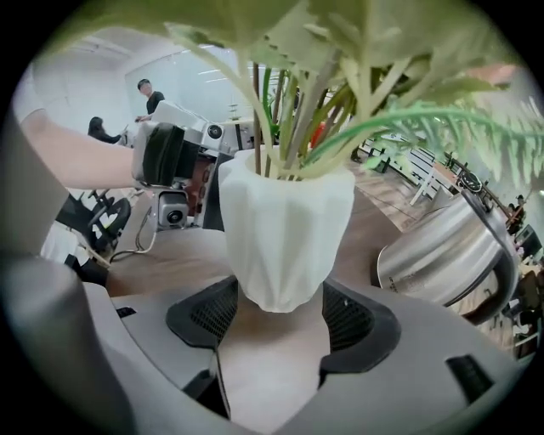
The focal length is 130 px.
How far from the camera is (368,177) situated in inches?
74.87

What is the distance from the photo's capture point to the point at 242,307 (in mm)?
166

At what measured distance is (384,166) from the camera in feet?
6.682

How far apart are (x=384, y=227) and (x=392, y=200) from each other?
183.3cm

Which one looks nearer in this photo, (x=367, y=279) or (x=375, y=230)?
(x=367, y=279)

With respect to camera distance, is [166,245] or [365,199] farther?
[365,199]

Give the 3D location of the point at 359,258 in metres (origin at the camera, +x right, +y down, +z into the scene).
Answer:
(0.161, 0.083, 0.225)

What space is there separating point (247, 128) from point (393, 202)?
2.832m

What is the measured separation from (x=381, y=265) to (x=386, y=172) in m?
3.041

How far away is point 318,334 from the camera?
0.142 meters

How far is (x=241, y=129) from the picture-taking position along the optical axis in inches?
88.88

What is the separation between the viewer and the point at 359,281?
193 millimetres

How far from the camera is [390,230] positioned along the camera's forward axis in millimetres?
272

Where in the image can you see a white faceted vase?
(285,222)

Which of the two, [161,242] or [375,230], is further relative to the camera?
[375,230]

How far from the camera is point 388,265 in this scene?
16.4 centimetres

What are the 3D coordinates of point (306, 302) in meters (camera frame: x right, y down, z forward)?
(0.044, 0.132, 0.174)

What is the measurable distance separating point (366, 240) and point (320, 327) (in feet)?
0.666
